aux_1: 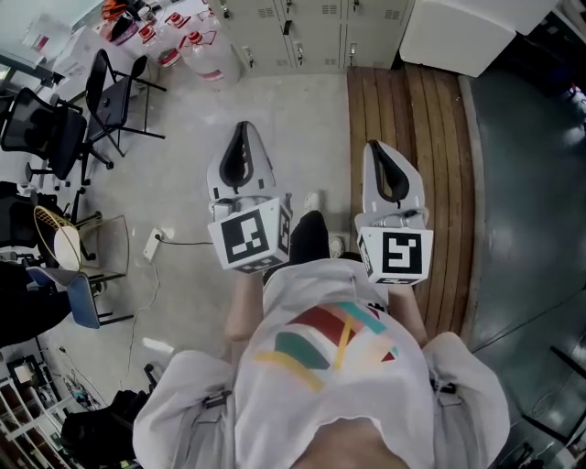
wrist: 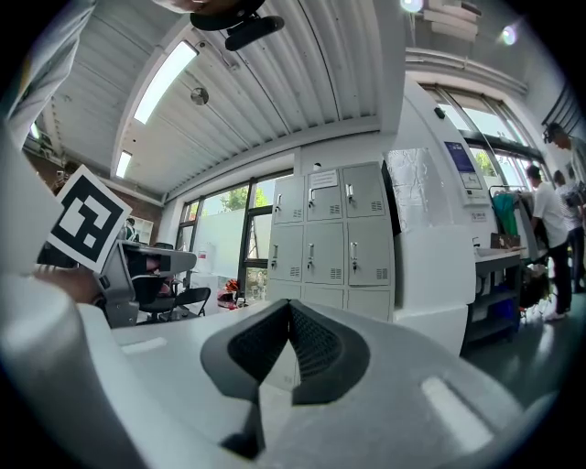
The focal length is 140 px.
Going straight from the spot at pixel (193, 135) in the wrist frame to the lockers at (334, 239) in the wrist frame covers 2.5 m.
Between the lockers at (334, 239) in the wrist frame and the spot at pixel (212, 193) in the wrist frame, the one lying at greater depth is the spot at pixel (212, 193) in the wrist frame.
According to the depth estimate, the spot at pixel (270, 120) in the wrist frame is 1.6 m from the camera.
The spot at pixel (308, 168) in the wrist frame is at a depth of 1.7 m.
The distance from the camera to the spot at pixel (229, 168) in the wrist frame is 2.3 m.
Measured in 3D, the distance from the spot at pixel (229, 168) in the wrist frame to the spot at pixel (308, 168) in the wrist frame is 1.5 m.
